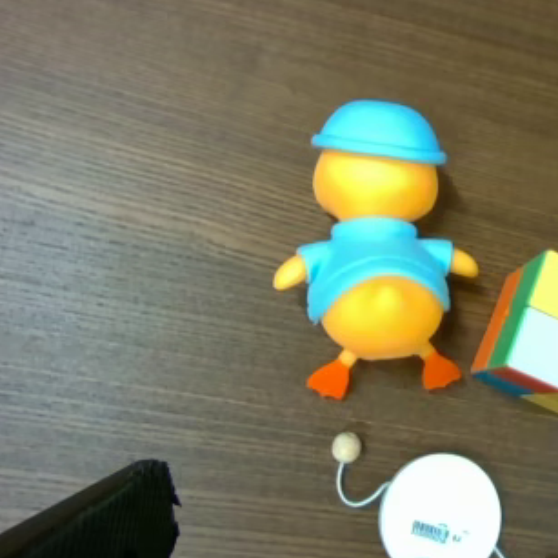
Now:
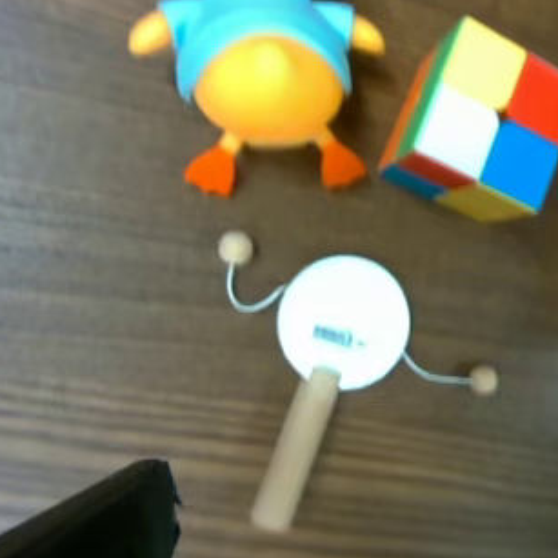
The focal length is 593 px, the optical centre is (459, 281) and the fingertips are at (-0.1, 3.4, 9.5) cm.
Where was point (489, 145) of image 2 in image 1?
out of view
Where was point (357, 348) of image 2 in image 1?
[452, 542]
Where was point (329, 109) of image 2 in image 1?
[431, 328]
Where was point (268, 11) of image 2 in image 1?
[384, 256]
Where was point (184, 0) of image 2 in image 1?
[318, 246]
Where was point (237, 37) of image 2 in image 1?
[360, 278]
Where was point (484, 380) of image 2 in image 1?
out of view
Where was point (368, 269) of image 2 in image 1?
[462, 466]
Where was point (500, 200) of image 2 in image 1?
out of view
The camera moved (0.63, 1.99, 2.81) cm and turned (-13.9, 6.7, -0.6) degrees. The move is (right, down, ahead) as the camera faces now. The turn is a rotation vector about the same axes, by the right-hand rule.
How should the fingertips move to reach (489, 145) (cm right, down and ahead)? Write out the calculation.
In image 1: out of view, so can't triangulate
Depth by eye ≈ 19.6 cm
Right of the camera = (x - centre x) * depth / focal length = (489 - 459) * 19.6 / 593 = 1.0 cm
Down from the camera = (y - centre y) * depth / focal length = (145 - 281) * 19.6 / 593 = -4.5 cm
Offset = (right, down, depth) - fingertips = (1.0, -4.5, 19.6) - (-0.1, 3.4, 9.5) = (1.1, -7.9, 10.1) cm
Is that point where the fingertips would close? no
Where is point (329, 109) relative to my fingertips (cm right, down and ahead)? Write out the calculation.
In image 1: (431, 328)
Lens distortion: small
With the camera's turn undone = (431, 328) rotated by (13.9, -6.7, 0.6) degrees = (360, 182)
Disparity in y = 182 - 109 = 73 px
Pixels from centre = 182 - 281 = -99 px
Depth = (focal length * move down - pixels from centre * move ahead) / disparity = (593 * 1.99 - (-99) * 2.81) / 73 = (1180.07 - (-278.19)) / 73 = 1458.26 / 73 = 20.0 cm
Right of the camera = (x - centre x) * depth / focal length = (329 - 459) * 20.0 / 593 = -4.4 cm
Down from the camera = (y - centre y) * depth / focal length = (109 - 281) * 20.0 / 593 = -5.8 cm
Offset = (right, down, depth) - fingertips = (-4.4, -5.8, 20.0) - (-0.1, 3.4, 9.5) = (-4.3, -9.2, 10.5) cm
Is that point where the fingertips would close? no
